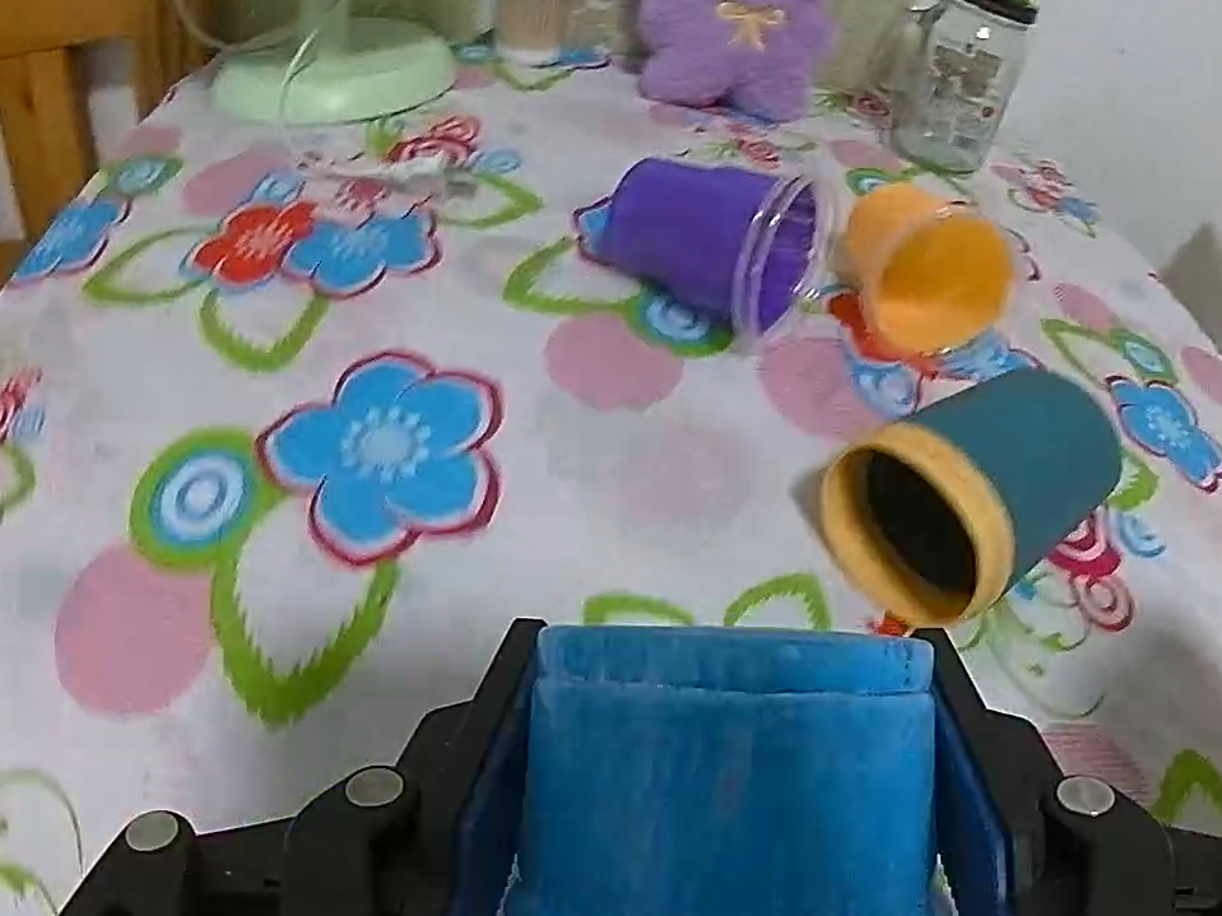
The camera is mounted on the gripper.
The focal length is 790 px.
Which way, right or left in the camera's view, would the purple cup at (x=730, y=238) move if kicked on the side turned away from the orange cup at (x=929, y=268)?
=> right
After mirroring the image top-to-bottom, is the orange cup at (x=929, y=268) on the left or right side?
=> right
